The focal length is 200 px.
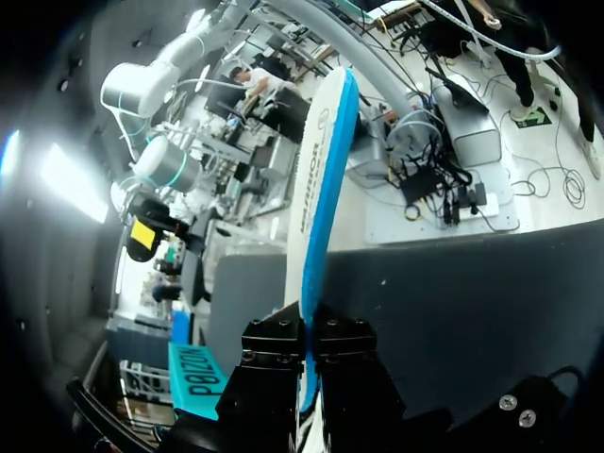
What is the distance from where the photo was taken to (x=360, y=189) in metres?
1.251

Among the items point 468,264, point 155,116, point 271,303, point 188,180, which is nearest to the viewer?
point 468,264

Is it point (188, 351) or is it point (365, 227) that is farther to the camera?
point (365, 227)

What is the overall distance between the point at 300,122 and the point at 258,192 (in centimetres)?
94.2

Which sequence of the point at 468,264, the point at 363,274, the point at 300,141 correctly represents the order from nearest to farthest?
1. the point at 468,264
2. the point at 363,274
3. the point at 300,141

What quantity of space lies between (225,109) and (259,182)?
0.968 meters

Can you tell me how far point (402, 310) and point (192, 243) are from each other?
0.304 m

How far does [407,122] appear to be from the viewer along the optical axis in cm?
63.3

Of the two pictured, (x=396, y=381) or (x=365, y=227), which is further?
(x=365, y=227)

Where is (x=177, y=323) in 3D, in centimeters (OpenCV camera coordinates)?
(-97.9, 68.2, 115.1)

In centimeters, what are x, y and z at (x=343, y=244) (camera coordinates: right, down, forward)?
(22.1, 7.7, 122.3)

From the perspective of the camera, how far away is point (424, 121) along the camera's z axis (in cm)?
67.3

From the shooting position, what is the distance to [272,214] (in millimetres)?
2082

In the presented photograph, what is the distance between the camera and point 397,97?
0.621 m

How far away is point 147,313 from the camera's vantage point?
3.364 metres

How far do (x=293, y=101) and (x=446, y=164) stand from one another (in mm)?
1710

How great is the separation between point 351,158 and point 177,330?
1648 millimetres

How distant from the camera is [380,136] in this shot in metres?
0.779

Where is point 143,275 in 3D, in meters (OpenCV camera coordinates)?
(-3.976, 1.033, 3.535)

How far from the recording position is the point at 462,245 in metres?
0.148

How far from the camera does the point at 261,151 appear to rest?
182.8 centimetres

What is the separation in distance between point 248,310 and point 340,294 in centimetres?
26.9
